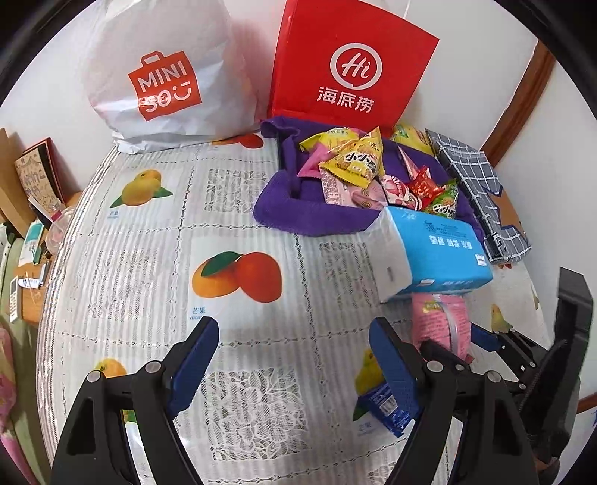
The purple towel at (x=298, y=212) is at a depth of 223 mm.
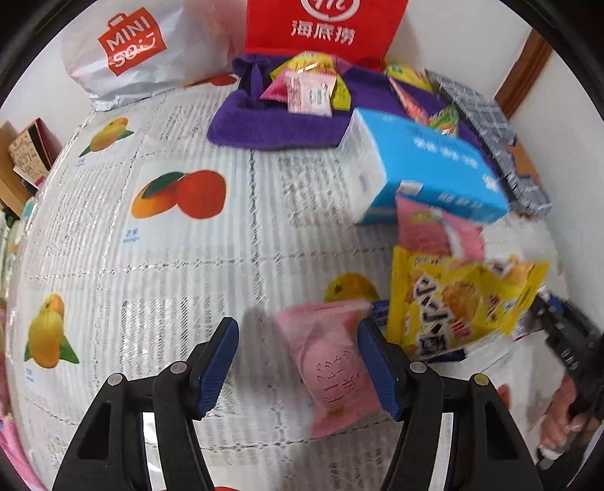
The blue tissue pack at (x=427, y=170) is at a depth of 134 mm.
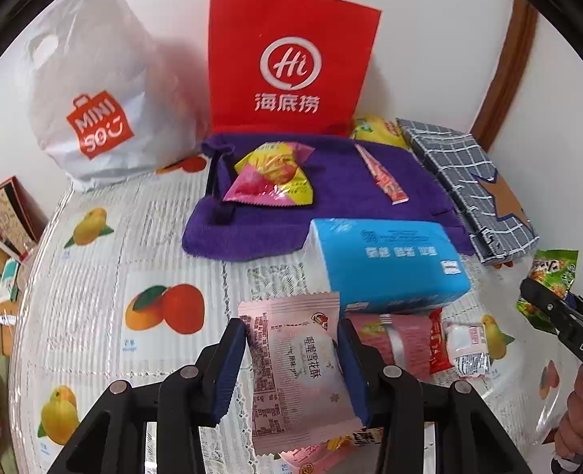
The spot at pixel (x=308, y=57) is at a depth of 281 mm.
